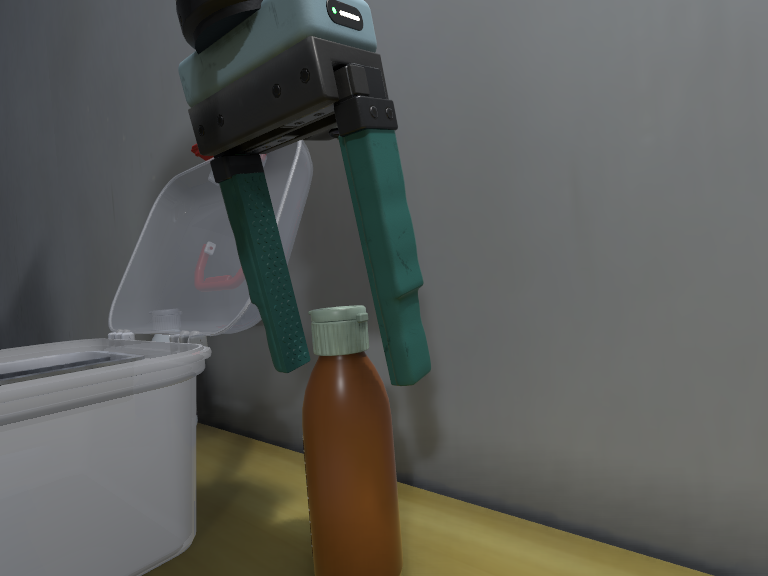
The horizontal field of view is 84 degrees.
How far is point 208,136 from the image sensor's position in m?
0.184

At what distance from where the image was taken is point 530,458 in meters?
0.239

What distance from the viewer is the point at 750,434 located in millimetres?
178

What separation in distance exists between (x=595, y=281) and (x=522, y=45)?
0.430 ft

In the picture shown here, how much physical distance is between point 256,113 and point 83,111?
0.671 meters

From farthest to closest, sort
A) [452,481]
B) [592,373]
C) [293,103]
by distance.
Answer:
1. [452,481]
2. [592,373]
3. [293,103]

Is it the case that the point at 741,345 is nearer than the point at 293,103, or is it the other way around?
the point at 293,103

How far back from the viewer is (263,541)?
0.233m

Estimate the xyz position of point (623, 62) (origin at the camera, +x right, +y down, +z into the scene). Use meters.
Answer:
(0.112, -0.105, 0.199)

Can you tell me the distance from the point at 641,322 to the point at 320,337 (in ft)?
0.492

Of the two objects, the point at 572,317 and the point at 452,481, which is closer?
the point at 572,317

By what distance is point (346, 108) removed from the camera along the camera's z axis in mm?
147

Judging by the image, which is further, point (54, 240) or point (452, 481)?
point (54, 240)

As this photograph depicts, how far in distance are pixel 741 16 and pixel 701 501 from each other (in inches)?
8.09

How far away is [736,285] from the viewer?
178 mm

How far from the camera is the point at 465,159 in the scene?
253mm

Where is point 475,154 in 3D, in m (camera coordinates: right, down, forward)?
(0.053, -0.078, 0.249)

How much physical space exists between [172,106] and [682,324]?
20.25 inches

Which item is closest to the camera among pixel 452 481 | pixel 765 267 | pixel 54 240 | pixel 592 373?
pixel 765 267

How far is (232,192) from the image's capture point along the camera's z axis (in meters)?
0.201

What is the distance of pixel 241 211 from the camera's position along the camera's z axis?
202mm

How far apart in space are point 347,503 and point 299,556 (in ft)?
0.217

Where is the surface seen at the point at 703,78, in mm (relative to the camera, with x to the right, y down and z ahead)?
(135, -89, 181)
